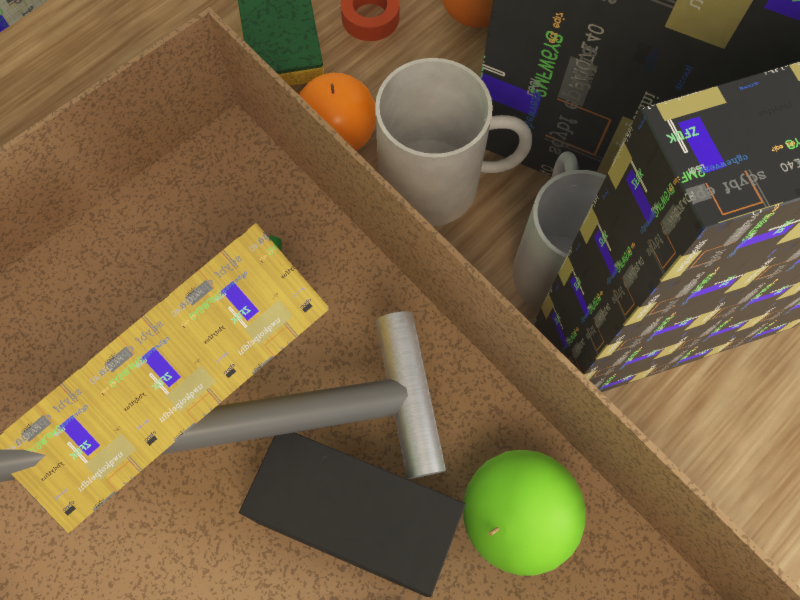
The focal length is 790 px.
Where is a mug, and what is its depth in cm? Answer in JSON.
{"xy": [436, 124], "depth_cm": 67.4}
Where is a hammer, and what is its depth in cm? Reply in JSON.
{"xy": [322, 409], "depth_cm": 51.1}
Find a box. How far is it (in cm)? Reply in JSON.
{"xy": [687, 235], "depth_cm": 33.5}
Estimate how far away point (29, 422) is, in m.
0.461
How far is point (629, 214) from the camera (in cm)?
38.4
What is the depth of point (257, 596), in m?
0.565
